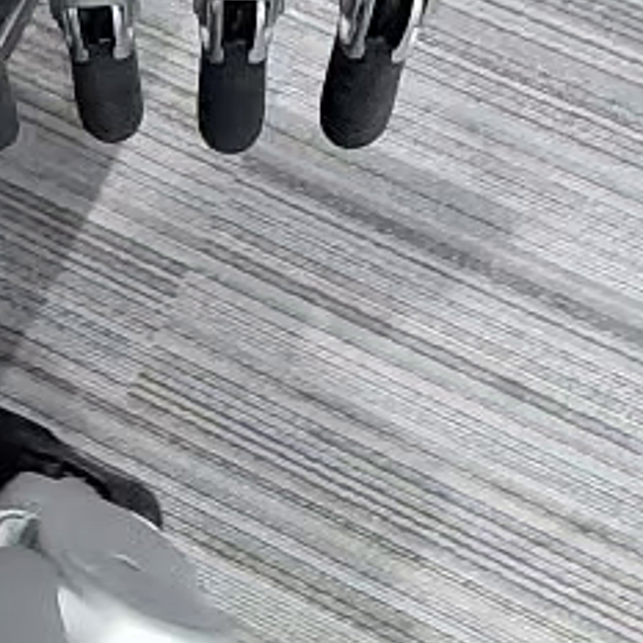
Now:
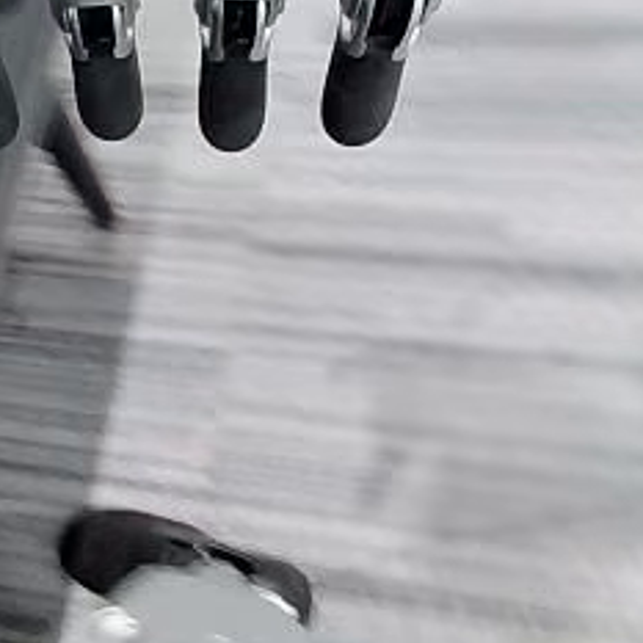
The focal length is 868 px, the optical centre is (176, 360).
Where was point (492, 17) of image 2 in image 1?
out of view
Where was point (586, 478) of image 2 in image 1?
[490, 509]
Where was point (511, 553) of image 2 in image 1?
[394, 559]
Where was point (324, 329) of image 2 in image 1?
[286, 277]
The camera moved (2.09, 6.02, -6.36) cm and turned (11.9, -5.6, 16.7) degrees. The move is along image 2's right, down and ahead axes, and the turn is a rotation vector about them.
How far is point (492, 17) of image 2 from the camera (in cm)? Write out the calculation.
Same point in image 1: out of view, so can't triangulate
Depth ≈ 70.8 cm
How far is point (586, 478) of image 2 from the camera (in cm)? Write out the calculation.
Same point in image 1: (490, 509)
Lens distortion: small
With the camera's turn undone = (490, 509) rotated by (-11.9, 5.6, -16.7) degrees = (668, 591)
Shift in y = 591 − 478 = 113 px
Pixels from centre = 591 − 360 = 231 px
Depth = (focal length × move down − pixels from centre × move ahead) / shift = (868 × 6.02 − 231 × (-6.36)) / 113 = (5225.36 − (-1469.16)) / 113 = 6694.52 / 113 = 59.2 cm
